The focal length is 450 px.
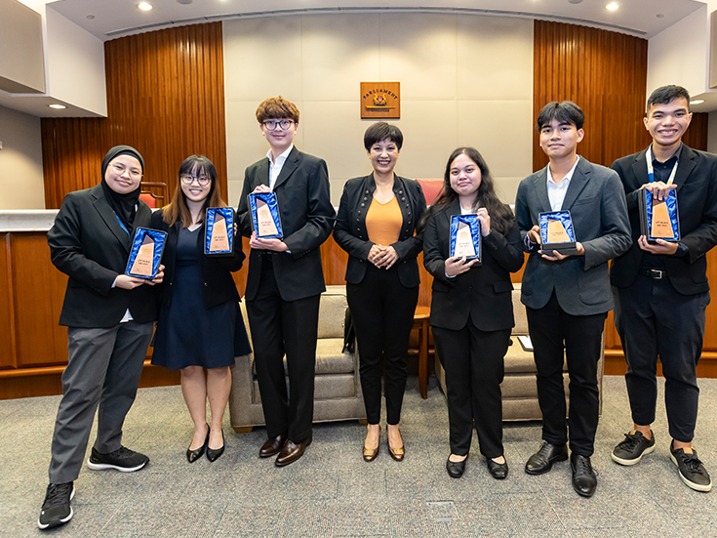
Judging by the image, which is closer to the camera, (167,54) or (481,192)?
(481,192)

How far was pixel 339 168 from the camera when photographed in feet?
22.2

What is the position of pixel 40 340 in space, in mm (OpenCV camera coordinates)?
(-2295, 515, 3362)

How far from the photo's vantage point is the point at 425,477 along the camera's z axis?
2094 mm

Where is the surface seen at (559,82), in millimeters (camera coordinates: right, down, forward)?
(2995, -2773, 6590)

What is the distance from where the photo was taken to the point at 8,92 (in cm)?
613

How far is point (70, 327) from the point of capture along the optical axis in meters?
2.02

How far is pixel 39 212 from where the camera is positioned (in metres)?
3.22

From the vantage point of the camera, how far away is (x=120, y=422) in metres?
2.27

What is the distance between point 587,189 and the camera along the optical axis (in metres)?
1.87

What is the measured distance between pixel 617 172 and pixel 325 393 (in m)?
1.95

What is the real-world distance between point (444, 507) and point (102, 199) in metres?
1.98

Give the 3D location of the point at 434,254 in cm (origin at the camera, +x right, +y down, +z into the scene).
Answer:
(34, -7, 202)

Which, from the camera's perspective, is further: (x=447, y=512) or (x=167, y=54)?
(x=167, y=54)

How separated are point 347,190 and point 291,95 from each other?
4931 millimetres

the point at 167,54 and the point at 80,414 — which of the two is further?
the point at 167,54

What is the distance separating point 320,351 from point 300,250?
83 cm

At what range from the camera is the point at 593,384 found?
76.5 inches

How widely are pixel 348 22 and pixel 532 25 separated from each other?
2.69 meters

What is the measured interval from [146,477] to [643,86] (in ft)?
26.3

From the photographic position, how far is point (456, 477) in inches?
81.5
